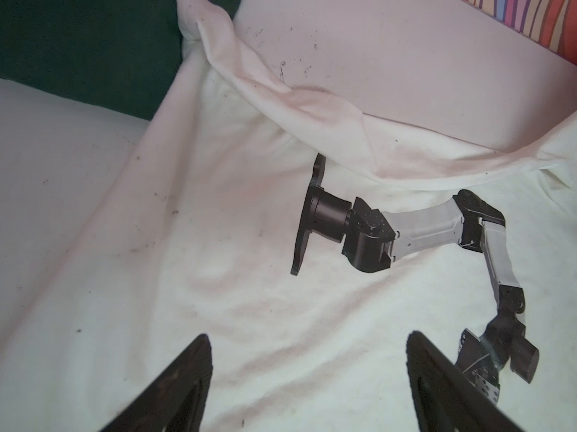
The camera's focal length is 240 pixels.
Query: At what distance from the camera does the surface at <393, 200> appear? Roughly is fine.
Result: 24 cm
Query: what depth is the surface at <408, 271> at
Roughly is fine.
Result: 23 cm
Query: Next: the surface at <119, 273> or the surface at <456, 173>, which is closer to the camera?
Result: The surface at <119, 273>
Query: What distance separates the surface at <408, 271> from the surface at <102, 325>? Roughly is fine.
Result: 26 cm
